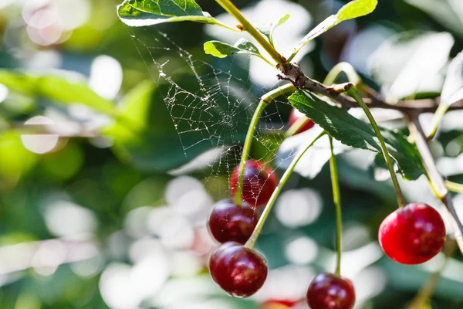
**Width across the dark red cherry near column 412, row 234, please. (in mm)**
The real width of the dark red cherry near column 412, row 234 is roughly 19 millimeters.

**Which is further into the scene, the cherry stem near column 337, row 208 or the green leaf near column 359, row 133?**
Of the cherry stem near column 337, row 208 and the green leaf near column 359, row 133, the more distant from the viewpoint is the cherry stem.

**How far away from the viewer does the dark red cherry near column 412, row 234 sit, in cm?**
From the viewpoint of this photo, the dark red cherry near column 412, row 234 is 21.8 centimeters away.

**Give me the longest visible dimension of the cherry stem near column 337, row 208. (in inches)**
Tip to tip, the cherry stem near column 337, row 208 measures about 1.8 inches.

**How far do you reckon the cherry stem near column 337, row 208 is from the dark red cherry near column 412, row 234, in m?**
The distance from the cherry stem near column 337, row 208 to the dark red cherry near column 412, row 234 is 0.037 meters.

